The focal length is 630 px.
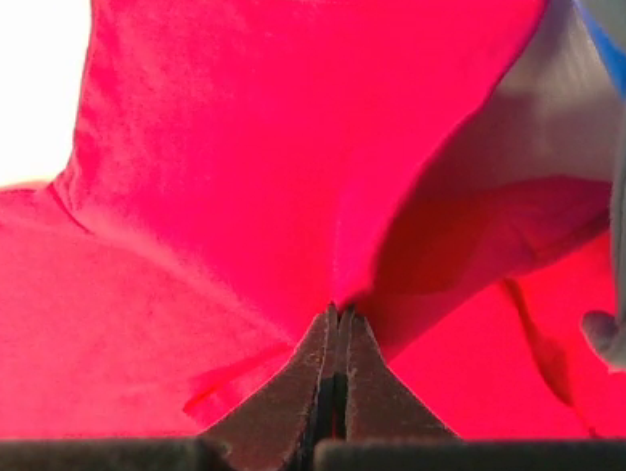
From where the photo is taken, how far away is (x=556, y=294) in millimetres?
214

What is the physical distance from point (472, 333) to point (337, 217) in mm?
69

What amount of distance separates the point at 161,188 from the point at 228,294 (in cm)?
5.2

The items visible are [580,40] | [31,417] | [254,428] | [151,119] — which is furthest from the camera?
[31,417]

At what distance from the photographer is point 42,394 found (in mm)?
355

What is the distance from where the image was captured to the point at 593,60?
186 millimetres

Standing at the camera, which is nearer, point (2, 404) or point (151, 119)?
point (151, 119)

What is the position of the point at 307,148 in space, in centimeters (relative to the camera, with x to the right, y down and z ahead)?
(-0.2, -3.2, 23.3)

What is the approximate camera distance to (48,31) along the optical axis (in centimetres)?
26.8

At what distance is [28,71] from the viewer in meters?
0.28

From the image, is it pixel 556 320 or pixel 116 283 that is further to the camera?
pixel 116 283

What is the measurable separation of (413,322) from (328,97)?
0.313 feet

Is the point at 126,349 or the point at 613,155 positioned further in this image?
the point at 126,349

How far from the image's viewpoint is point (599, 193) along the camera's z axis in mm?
193

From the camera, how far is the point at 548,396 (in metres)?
0.24

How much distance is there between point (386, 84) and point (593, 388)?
0.14 meters

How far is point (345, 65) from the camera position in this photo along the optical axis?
21.3cm

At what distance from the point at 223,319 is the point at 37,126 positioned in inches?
4.65

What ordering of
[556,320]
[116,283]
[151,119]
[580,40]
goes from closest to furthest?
1. [580,40]
2. [556,320]
3. [151,119]
4. [116,283]

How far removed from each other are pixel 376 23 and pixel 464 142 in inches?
1.93

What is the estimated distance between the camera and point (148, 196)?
268 mm

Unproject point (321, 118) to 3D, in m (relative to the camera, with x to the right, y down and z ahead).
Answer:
(0.003, -0.042, 0.225)

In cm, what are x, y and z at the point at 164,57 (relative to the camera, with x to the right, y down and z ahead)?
(-5.5, -6.7, 24.3)
